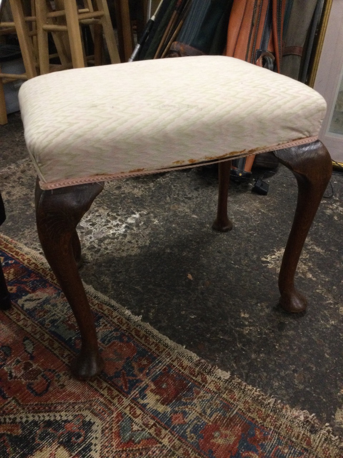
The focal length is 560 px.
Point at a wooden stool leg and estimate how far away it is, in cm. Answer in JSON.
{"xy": [64, 263], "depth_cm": 91.7}
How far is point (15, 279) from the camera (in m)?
1.32
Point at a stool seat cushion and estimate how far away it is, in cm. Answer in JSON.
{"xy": [161, 117], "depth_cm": 88.1}
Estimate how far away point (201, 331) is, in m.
1.17
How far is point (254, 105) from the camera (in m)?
0.93
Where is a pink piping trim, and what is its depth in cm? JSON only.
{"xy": [158, 170], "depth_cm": 93.9}
